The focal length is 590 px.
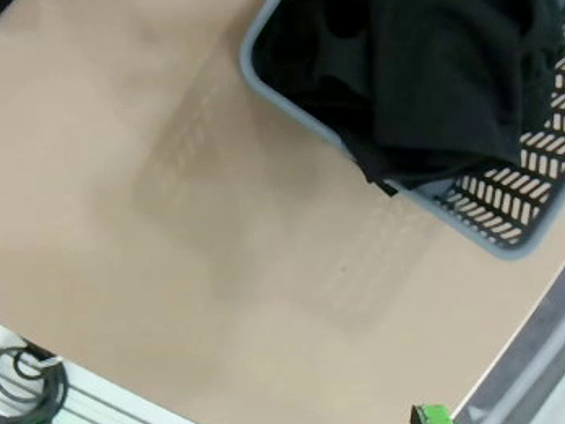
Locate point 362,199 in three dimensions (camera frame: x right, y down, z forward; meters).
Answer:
(0.063, -0.011, 0.464)

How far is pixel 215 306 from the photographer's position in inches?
18.21

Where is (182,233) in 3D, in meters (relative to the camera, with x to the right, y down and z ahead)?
(-0.076, 0.015, 0.444)

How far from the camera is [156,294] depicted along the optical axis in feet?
1.481

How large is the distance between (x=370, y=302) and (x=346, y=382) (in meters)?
0.076

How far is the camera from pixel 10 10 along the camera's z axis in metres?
0.383

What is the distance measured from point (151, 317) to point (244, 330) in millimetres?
76

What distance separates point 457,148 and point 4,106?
0.314m

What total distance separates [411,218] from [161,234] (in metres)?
0.200

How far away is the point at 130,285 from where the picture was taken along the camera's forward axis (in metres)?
0.446

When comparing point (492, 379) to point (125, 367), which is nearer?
point (125, 367)

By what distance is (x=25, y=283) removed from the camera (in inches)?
16.91

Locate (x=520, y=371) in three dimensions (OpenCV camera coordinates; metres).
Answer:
(0.713, 0.460, 1.623)

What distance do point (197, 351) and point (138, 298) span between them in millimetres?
66

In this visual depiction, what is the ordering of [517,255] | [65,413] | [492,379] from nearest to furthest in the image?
[517,255], [65,413], [492,379]

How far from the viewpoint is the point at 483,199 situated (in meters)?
0.423

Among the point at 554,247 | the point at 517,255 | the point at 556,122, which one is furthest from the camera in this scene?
the point at 554,247

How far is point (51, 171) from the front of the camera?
415mm

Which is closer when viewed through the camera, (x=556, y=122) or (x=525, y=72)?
(x=525, y=72)

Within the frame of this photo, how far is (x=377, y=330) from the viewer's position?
1.621 feet

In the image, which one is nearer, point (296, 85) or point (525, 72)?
point (525, 72)

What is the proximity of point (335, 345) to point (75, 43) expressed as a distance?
1.042 ft

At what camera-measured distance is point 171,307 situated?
457 millimetres
